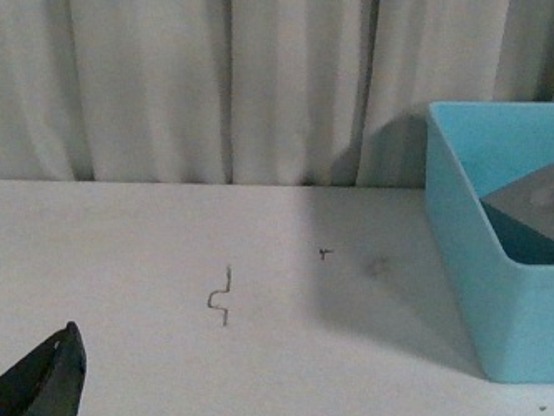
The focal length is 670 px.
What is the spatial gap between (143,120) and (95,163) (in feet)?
0.230

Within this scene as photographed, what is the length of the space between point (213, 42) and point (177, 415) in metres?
0.307

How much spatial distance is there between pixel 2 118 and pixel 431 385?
1.433 feet

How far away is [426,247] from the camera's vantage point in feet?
1.851

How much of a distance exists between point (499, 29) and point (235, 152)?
0.255m

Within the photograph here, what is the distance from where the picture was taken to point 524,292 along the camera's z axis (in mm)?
384

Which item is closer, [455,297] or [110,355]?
[110,355]

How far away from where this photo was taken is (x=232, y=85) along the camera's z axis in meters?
0.582

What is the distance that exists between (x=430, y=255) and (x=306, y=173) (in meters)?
0.148

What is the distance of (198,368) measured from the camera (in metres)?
0.451

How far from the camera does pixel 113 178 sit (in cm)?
64.3

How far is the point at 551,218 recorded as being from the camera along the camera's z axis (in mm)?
452

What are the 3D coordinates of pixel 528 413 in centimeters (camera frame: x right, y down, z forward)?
(15.9, 13.0, 42.0)

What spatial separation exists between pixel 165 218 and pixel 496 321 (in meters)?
0.305

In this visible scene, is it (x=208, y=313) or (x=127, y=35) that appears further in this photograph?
(x=127, y=35)

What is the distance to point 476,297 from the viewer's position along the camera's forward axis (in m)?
0.452

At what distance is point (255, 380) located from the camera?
0.443m

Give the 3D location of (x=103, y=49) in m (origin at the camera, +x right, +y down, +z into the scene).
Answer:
(-0.147, -0.135, 0.560)

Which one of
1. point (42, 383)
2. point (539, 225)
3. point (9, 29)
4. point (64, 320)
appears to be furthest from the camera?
point (9, 29)

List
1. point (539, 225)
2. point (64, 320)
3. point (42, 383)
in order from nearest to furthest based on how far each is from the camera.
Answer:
point (42, 383), point (539, 225), point (64, 320)

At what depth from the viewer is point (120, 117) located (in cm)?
60.1

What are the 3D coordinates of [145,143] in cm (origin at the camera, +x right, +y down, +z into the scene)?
(-12.3, -6.0, 62.0)

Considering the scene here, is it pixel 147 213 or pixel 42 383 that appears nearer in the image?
pixel 42 383
